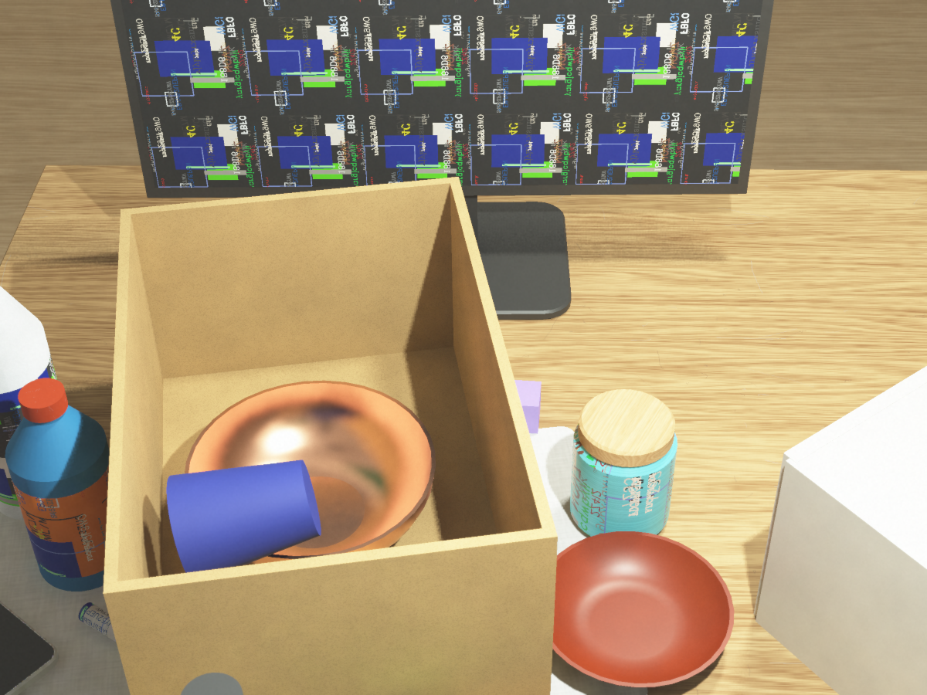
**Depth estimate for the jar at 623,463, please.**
around 0.995 m

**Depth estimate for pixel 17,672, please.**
around 0.961 m

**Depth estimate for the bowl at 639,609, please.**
around 1.001 m

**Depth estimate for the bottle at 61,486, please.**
around 0.956 m

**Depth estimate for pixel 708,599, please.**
around 0.994 m

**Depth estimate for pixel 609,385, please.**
around 1.187 m

